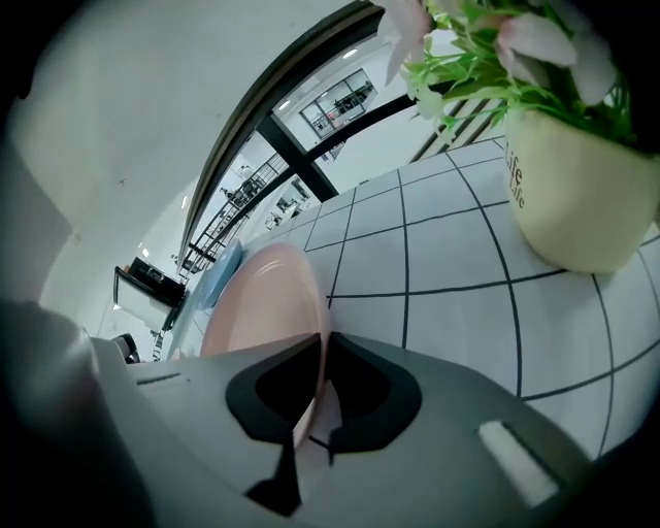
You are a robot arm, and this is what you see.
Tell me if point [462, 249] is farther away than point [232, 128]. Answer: no
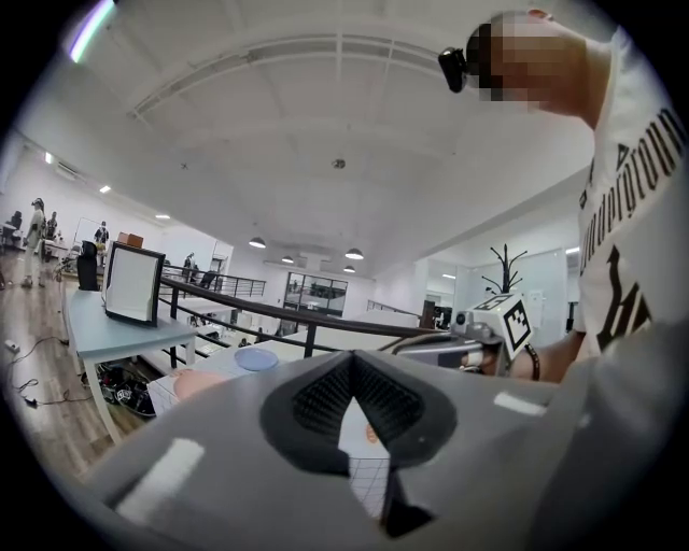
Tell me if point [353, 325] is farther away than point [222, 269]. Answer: no
